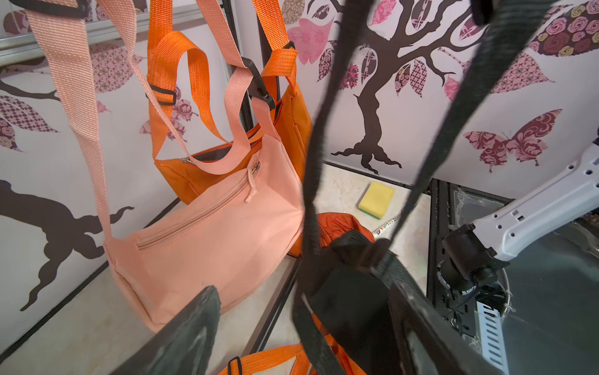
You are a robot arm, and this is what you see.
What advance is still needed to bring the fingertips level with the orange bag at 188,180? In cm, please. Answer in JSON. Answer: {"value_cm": 22.5}
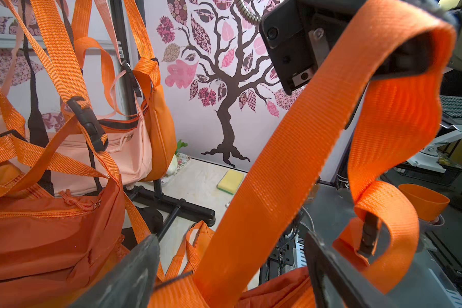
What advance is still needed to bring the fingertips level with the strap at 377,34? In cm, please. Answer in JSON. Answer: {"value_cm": 1.8}
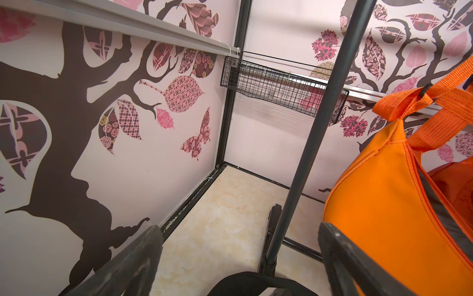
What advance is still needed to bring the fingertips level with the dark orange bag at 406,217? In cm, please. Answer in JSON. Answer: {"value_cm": 10.0}
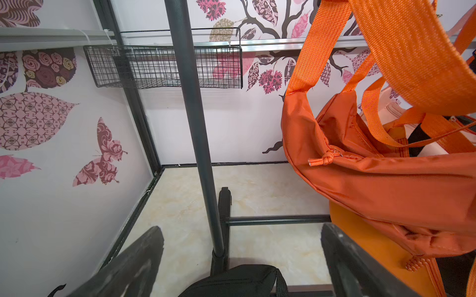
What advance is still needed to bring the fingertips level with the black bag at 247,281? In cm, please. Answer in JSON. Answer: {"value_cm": 10.5}
